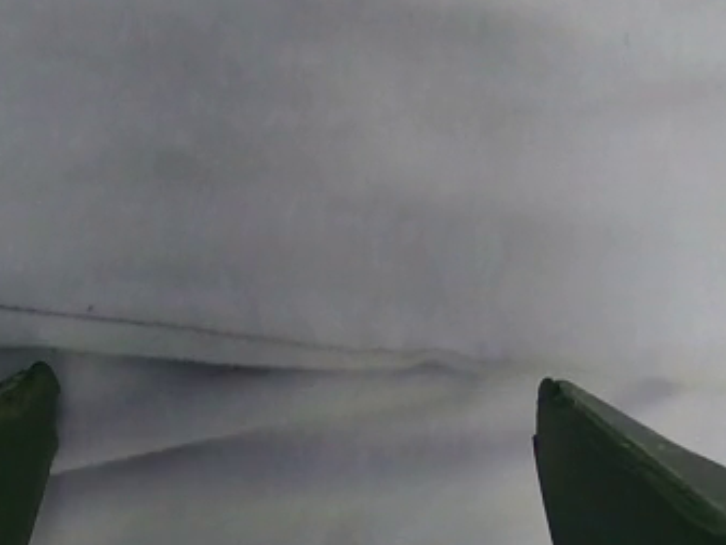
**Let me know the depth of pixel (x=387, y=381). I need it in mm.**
Roughly 180 mm from the viewpoint.

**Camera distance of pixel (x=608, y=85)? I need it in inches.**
The depth is 7.3 in.

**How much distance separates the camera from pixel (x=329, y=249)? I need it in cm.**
Its depth is about 16.7 cm.

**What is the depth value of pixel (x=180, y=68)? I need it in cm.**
Estimated at 14.7 cm.

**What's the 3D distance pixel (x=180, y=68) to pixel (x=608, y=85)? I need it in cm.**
Looks like 9.3 cm.

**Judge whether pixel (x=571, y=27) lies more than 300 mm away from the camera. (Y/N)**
N

